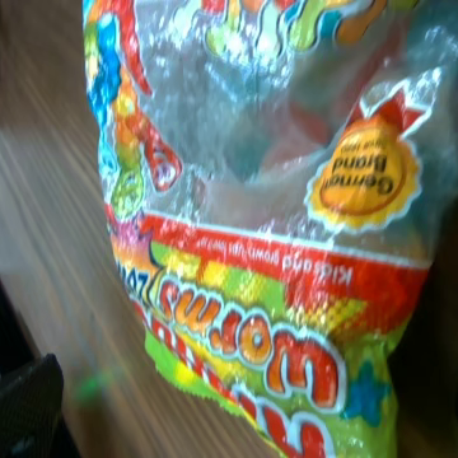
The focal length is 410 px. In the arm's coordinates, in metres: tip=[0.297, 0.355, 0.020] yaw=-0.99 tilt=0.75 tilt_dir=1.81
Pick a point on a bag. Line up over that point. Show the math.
Bag: pixel (285, 107)
Going straight down, the gripper lands at: (260, 379)
Gap right in the picture ~ -0.003 m
Gap up in the picture ~ 0.062 m
Picture right, in the arm's axes = (cos(yaw), sin(yaw)) = (cos(-0.99), sin(-0.99)) = (0.549, -0.836)
Picture up, in the arm's axes = (-sin(yaw), cos(yaw)) = (0.836, 0.549)
Move = gap right * picture right + gap up * picture up = -0.003 * (0.549, -0.836) + 0.062 * (0.836, 0.549) = (0.050, 0.037) m
Target = tip + move = (0.297, 0.355) + (0.050, 0.037) = (0.347, 0.392) m
Length of the move = sqrt(0.050**2 + 0.037**2) = 0.062 m
Lined up before moving (within 0.02 m)? 0.062 >= 0.02, so no
